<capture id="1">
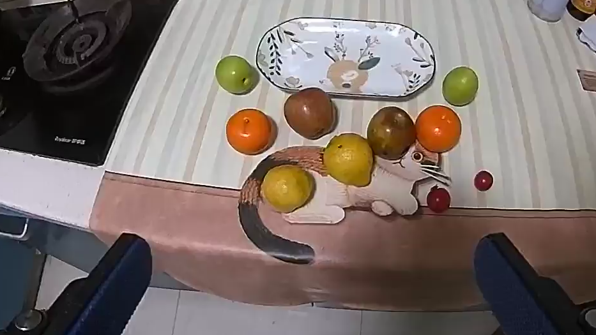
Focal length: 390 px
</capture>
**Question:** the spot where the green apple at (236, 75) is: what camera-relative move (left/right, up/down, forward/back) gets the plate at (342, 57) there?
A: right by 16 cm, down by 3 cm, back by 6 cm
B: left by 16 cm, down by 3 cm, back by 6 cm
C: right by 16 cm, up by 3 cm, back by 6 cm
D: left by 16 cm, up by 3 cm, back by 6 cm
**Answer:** B: left by 16 cm, down by 3 cm, back by 6 cm

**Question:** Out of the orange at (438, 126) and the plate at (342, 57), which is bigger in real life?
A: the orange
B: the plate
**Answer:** B: the plate

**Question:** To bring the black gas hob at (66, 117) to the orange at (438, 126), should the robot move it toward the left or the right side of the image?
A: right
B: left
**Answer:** A: right

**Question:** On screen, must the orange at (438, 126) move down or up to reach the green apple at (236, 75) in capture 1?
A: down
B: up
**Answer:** B: up

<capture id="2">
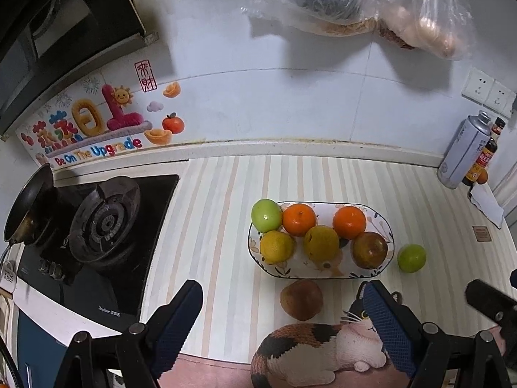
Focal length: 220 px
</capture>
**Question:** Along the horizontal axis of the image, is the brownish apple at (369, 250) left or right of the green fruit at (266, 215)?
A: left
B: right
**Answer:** B: right

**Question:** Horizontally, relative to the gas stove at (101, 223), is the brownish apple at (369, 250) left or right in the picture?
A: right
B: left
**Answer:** A: right

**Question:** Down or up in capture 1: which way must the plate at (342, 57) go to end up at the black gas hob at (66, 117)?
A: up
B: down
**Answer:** B: down

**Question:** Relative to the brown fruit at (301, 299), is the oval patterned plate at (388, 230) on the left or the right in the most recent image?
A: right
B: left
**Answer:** A: right

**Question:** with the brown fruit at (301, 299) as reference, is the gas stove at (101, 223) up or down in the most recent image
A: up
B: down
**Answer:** A: up

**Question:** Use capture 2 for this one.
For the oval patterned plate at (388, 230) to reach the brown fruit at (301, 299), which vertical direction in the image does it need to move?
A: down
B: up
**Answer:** A: down

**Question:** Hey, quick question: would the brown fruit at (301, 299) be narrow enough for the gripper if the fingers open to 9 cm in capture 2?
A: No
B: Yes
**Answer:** B: Yes

